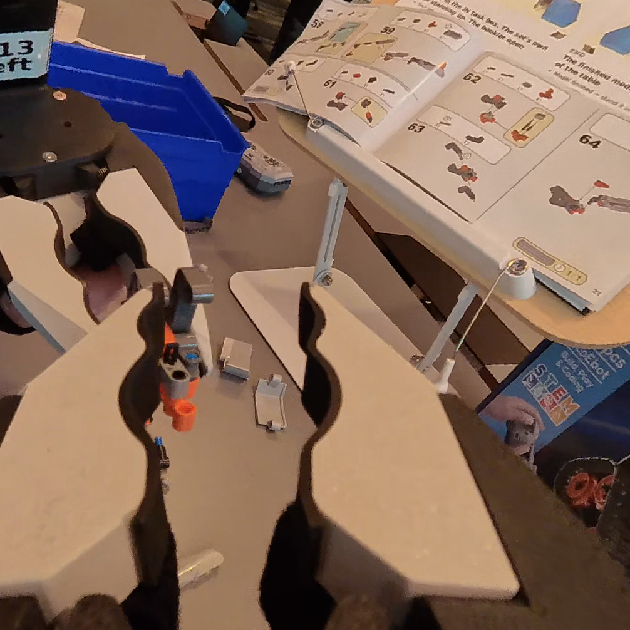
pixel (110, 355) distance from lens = 96 mm
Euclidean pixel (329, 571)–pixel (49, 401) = 55 mm
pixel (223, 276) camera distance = 517 mm
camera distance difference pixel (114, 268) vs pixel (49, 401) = 147 mm
